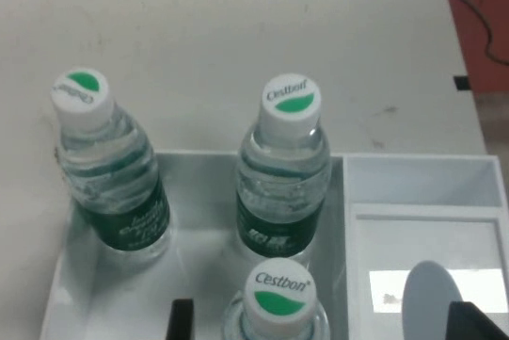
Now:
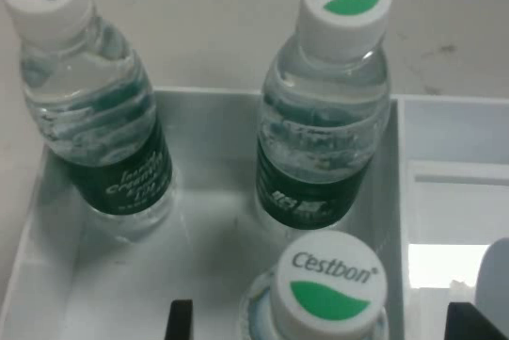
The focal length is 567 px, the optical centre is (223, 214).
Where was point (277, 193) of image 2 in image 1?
[252, 231]
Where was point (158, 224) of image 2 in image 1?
[159, 257]
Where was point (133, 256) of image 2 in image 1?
[138, 284]
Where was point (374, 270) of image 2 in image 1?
[308, 283]
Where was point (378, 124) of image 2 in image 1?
[324, 179]
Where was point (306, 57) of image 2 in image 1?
[266, 136]
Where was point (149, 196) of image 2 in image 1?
[152, 235]
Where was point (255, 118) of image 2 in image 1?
[235, 171]
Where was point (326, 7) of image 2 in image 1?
[277, 106]
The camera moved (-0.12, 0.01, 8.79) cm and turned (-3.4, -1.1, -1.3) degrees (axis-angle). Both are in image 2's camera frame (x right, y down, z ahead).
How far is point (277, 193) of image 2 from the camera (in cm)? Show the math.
Match in image 1: (252, 231)
Lens distortion: small
Without the rotation = (252, 231) rotated by (3.4, 1.1, 1.3) degrees = (263, 198)
Parallax in x = 263 - 277 = -14 px
Pixels from centre = 263 - 223 = 40 px
Depth = (focal length * move right - pixels from centre * move ahead) / parallax = (567 * (-0.12) - 40 * 8.79) / (-14) = (-68.04 - 351.6) / (-14) = -419.64 / (-14) = 30.0 cm
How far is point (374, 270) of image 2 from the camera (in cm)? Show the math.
Match in image 1: (308, 283)
Lens distortion: small
Without the rotation = (308, 283) rotated by (3.4, 1.1, 1.3) degrees = (317, 251)
Parallax in x = 317 - 374 = -57 px
Pixels from centre = 317 - 223 = 94 px
Depth = (focal length * move right - pixels from centre * move ahead) / parallax = (567 * (-0.12) - 94 * 8.79) / (-57) = (-68.04 - 826.26) / (-57) = -894.3 / (-57) = 15.7 cm
